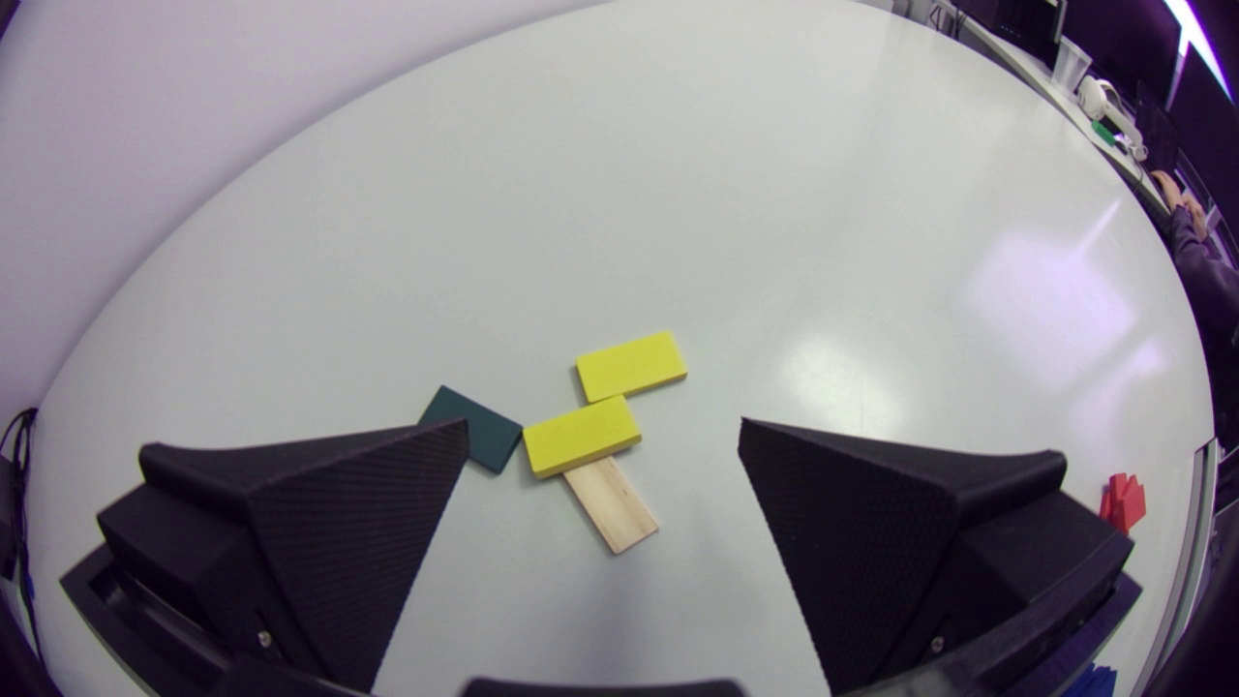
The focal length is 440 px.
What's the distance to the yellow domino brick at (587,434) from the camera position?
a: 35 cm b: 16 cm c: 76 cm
b
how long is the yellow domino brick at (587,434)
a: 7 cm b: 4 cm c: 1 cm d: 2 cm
b
